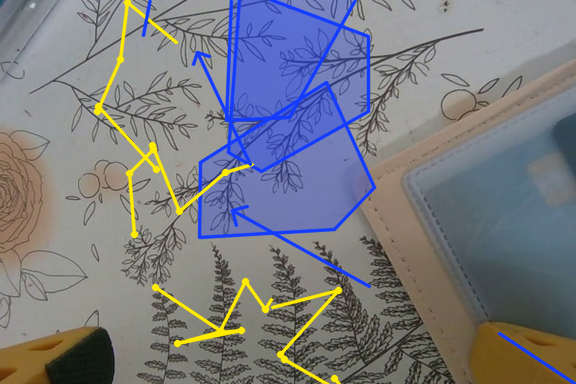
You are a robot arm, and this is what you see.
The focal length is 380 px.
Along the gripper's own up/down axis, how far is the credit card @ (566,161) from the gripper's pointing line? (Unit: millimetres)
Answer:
43 mm up.
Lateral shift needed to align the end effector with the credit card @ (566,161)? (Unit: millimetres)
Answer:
65 mm right.
